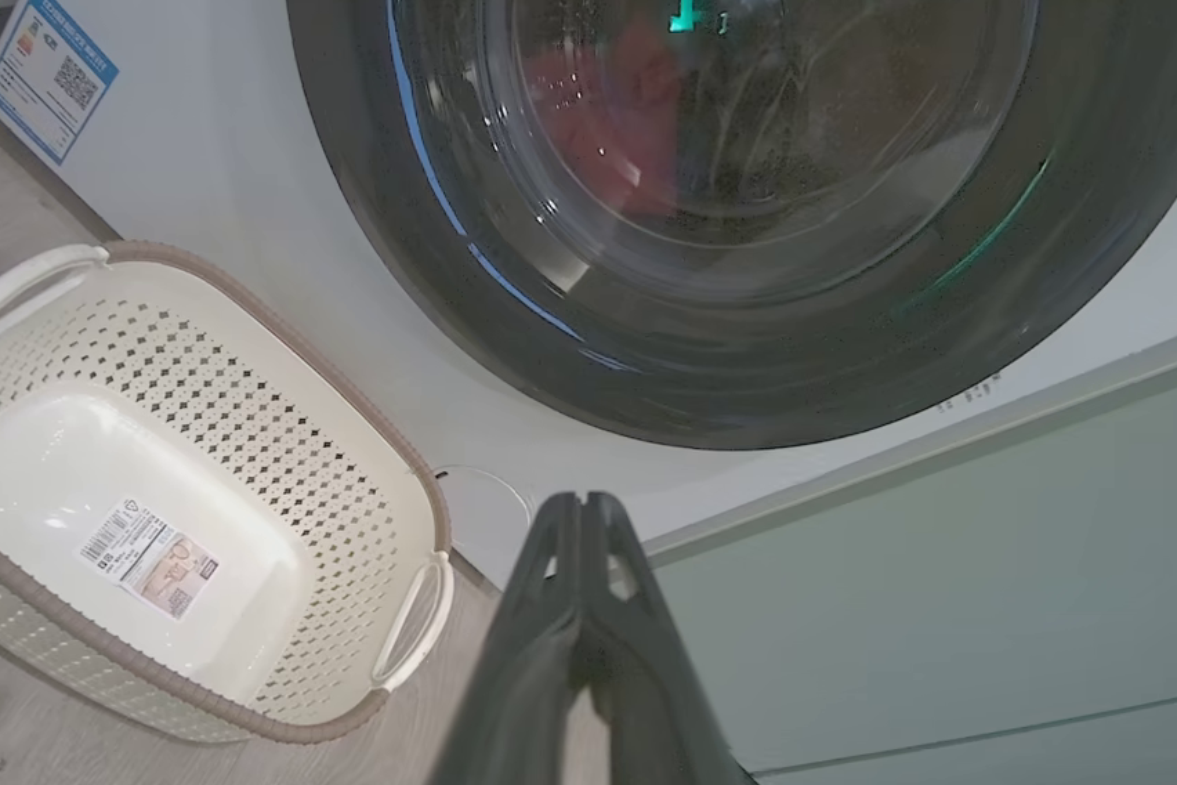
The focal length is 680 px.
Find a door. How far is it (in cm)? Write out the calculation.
Location: (1101, 230)
Opposite edges: (350, 201), (1172, 201)
Size in pixels = 1172 − 350 = 822 px
Physical size ≈ 46.4 cm
Depth = focal length × physical size ÷ size in pixels = 680 × 46.4 ÷ 822 = 38.4 cm
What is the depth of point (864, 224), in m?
0.419
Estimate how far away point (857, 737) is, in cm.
78.5
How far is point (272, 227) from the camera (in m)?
0.488
